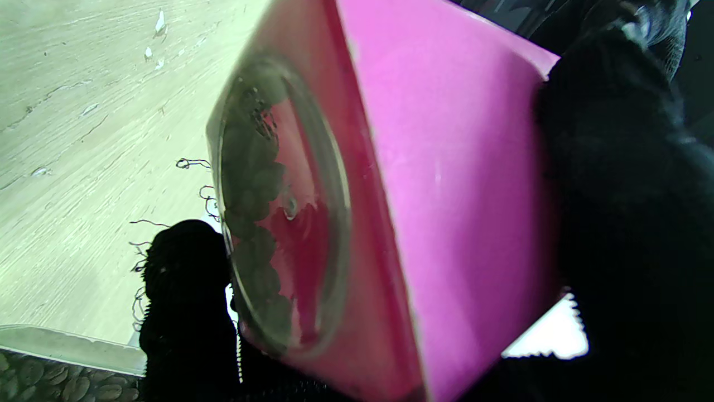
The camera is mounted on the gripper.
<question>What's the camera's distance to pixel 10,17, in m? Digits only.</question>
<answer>0.122</answer>
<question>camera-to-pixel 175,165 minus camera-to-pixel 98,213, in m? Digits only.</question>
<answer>0.136</answer>
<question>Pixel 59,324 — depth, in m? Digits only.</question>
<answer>0.235</answer>
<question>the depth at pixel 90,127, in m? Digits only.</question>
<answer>0.196</answer>
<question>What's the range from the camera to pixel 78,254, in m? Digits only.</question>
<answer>0.231</answer>
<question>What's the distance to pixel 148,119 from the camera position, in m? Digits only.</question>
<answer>0.268</answer>
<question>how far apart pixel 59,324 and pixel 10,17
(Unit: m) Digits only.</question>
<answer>0.225</answer>
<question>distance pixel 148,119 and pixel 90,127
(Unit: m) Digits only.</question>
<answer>0.077</answer>
